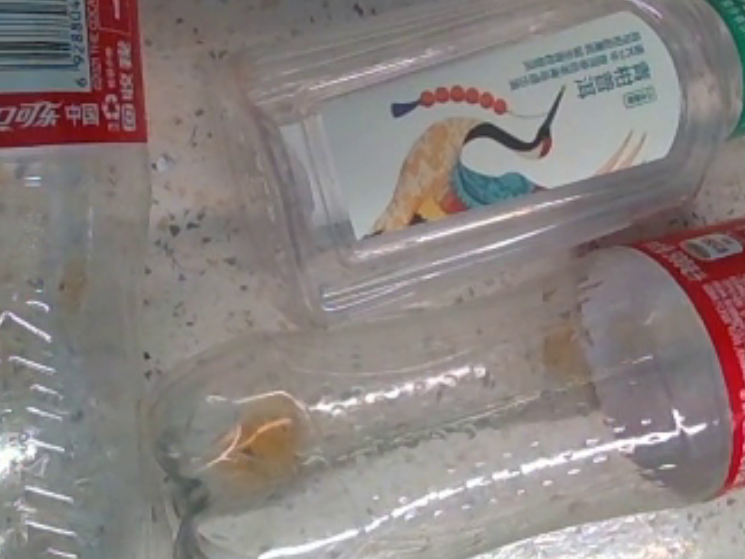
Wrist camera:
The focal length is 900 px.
[request] If the image were mirrored left to right before planning, on which side, left or right, would the white-labelled bottle @ (555, 129) appear?
[reply] left
[request] Treating the image as a 2D array with row 0 at the bottom, is the white-labelled bottle @ (555, 129) in a lower-numbered row than the smaller red-capped bottle @ (578, 429)?
[reply] no
[request] If the image were mistakenly rotated 180 degrees, which side of centre would the smaller red-capped bottle @ (578, 429) land on, right or left?
[reply] left
